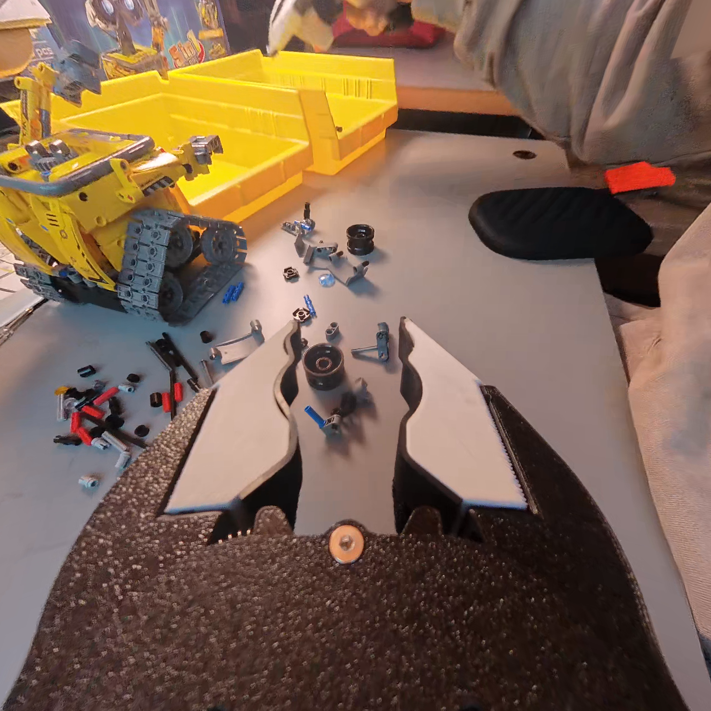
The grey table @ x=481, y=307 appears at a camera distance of 0.274 metres.
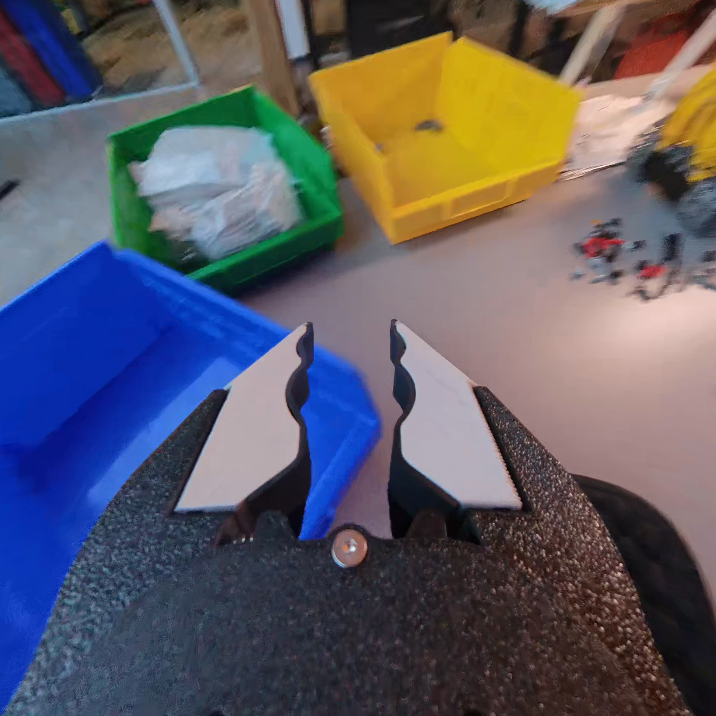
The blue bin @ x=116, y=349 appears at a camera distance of 0.310 metres.
